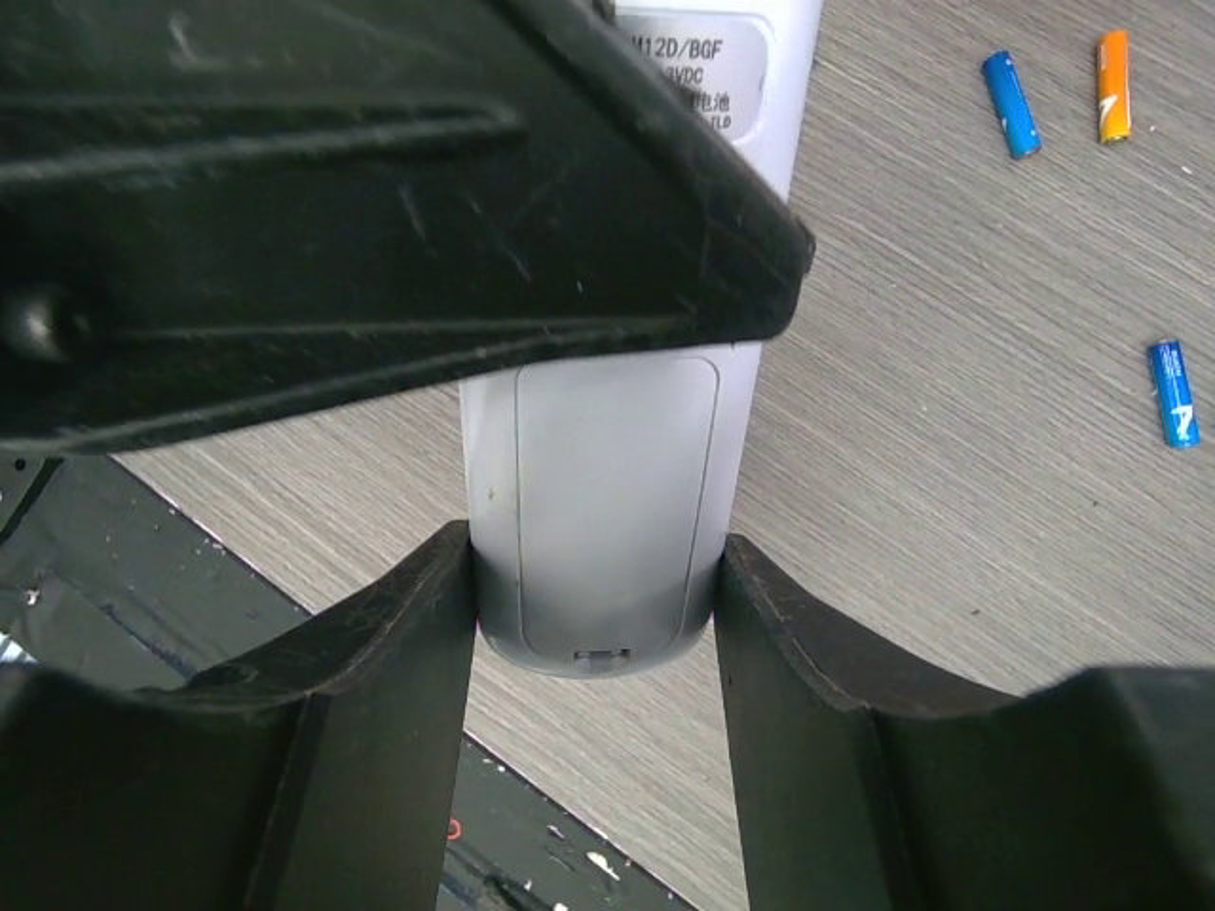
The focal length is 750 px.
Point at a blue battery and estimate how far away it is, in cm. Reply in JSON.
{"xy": [1007, 90], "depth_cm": 29.7}
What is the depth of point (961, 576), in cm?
30.7
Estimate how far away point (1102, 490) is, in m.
0.301
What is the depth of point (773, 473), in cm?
31.7
